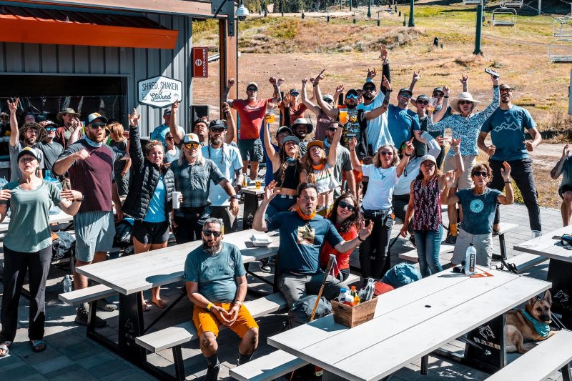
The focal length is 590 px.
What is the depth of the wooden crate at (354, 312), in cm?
410.5
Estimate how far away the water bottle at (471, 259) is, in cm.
524.6
